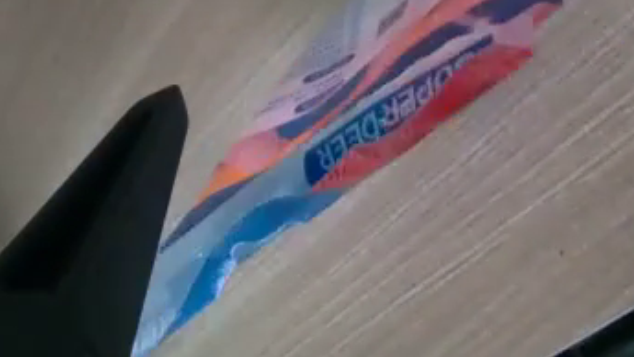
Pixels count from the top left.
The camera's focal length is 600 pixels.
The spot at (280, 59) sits 31 centimetres from the camera.
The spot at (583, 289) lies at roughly 27 centimetres from the camera.
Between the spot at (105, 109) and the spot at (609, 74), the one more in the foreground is the spot at (609, 74).
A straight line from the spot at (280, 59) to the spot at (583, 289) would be 18 centimetres long.
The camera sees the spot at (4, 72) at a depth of 41 centimetres.
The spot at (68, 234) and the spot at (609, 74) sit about 22 centimetres from each other.
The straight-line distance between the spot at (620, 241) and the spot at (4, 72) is 38 centimetres.
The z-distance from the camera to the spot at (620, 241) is 26 centimetres.
